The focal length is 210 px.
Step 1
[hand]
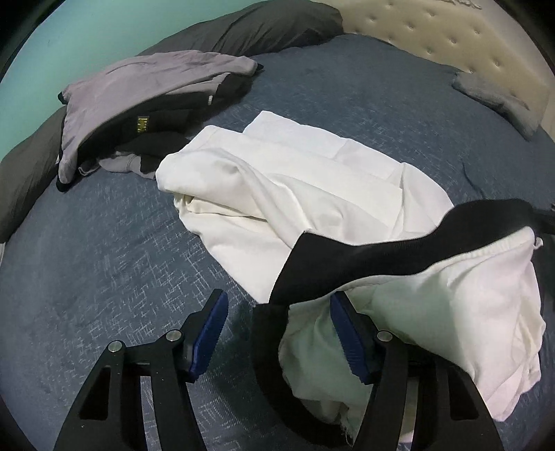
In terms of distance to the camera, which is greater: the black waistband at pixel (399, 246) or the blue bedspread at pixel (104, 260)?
The blue bedspread.

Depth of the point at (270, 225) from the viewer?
0.162 metres.

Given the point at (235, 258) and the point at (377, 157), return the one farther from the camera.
The point at (377, 157).

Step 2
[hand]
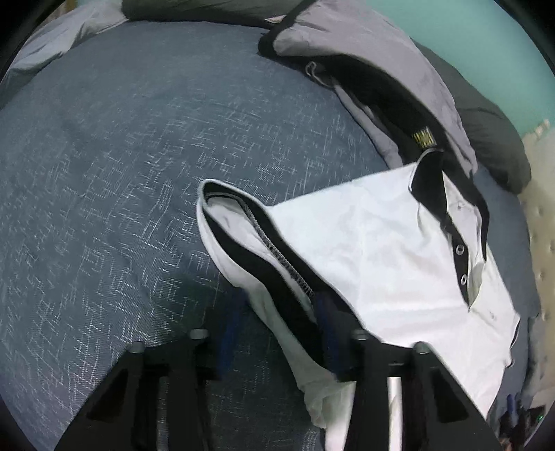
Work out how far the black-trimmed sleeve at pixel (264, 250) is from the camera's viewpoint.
0.141 metres.

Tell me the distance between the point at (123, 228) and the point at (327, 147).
0.209 metres.

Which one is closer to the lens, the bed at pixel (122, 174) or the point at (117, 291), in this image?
The point at (117, 291).

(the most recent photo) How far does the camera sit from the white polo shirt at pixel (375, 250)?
0.161 metres.

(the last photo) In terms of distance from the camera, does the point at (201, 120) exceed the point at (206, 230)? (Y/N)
Y.

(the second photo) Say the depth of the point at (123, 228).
0.124 metres.

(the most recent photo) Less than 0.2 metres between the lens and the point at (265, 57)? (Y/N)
N.

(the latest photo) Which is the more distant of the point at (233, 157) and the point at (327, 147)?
The point at (327, 147).

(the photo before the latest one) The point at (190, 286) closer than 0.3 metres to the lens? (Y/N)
Y.

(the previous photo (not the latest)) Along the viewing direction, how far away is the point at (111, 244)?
0.197 metres.

